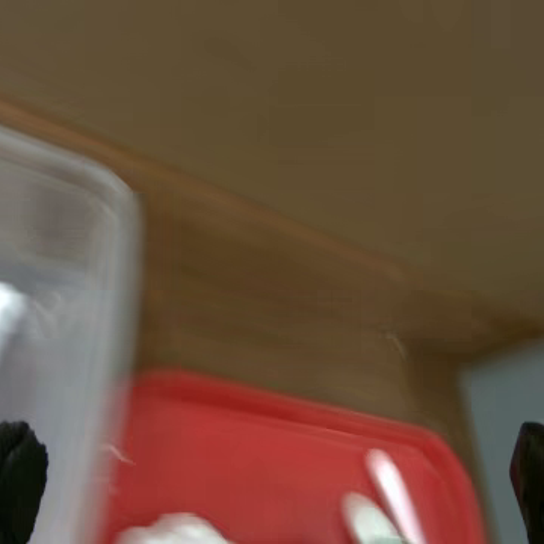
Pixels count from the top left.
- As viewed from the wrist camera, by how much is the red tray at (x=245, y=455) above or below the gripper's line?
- 16.8 centimetres down
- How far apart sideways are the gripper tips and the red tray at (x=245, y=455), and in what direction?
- 2.0 centimetres left
